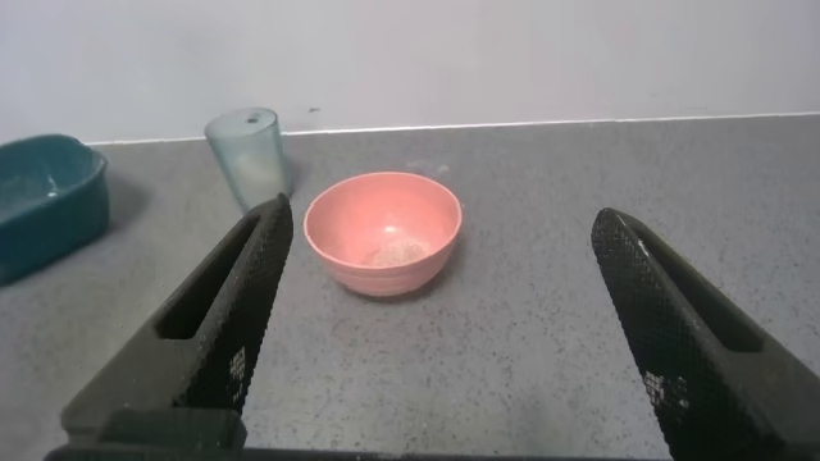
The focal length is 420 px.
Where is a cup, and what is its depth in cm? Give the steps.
Pixel: (247, 153)
Edges: (221, 168), (281, 145)
Size in pixels = √((281 − 221)² + (168 − 145)²) = 64 px
Actual size ≈ 7.4 cm
Depth = focal length × actual size / size in pixels = 420 × 7.4 / 64 = 48.6 cm
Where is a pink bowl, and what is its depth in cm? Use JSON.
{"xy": [382, 233], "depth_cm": 46.2}
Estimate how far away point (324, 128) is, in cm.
70.0
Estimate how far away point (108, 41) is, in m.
0.61
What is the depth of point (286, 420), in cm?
31.7
